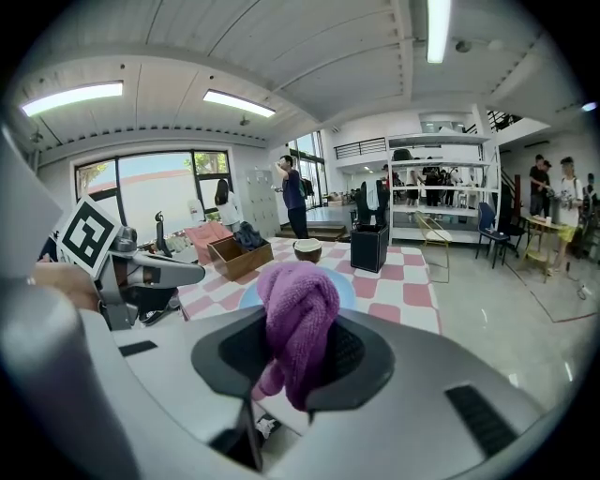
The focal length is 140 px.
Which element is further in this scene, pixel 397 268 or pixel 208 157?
pixel 208 157

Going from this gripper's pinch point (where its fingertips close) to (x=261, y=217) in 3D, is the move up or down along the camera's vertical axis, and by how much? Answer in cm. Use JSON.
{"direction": "up", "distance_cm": 50.4}

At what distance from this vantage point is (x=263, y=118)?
2656 millimetres

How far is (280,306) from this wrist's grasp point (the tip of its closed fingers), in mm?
34

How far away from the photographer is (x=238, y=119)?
2.48 meters

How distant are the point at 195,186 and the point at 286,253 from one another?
348.8 cm

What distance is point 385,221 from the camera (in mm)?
1978

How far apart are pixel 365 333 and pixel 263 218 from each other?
3604mm

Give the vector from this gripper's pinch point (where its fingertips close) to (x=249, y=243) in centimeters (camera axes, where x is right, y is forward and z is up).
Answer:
(-16.5, 39.4, 2.7)

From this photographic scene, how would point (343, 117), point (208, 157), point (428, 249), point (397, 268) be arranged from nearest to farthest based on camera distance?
point (397, 268), point (428, 249), point (343, 117), point (208, 157)

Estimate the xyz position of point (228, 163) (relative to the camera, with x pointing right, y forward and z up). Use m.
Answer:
(-1.856, 3.367, 1.954)

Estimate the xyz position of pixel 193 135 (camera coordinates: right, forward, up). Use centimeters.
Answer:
(-230.3, 233.7, 224.0)

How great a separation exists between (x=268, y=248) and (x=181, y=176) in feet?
11.66

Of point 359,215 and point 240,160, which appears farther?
point 240,160

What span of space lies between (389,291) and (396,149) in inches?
106.16

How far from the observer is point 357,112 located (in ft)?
7.44

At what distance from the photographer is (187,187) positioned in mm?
2713

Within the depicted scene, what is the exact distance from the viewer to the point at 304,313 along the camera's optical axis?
7.6cm

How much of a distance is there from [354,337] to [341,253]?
48.4 centimetres

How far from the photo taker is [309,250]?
0.46m

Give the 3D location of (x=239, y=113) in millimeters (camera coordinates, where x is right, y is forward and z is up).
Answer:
(-1200, 2291, 2546)

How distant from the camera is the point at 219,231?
2399 millimetres

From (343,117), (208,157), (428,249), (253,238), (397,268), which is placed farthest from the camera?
(208,157)

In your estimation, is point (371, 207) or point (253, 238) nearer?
point (253, 238)

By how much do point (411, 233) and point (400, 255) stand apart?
2526 millimetres

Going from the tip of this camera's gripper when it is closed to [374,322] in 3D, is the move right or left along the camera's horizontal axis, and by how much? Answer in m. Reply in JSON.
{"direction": "right", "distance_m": 0.051}

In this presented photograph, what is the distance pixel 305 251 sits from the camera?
1.495 feet
